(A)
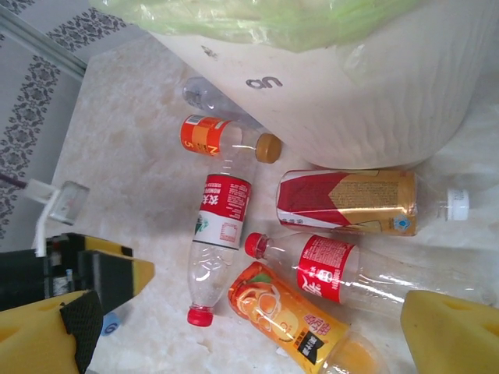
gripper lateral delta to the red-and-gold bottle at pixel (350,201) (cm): right 10.0
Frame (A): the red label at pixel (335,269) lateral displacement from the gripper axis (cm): right 8.3
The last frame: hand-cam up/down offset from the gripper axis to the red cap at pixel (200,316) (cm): down 23.2
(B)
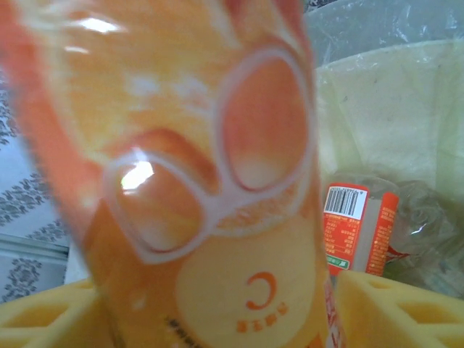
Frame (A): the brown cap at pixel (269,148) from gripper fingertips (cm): 32.5
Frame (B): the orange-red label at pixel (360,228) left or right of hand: right
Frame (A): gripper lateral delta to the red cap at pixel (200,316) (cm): left 6.0
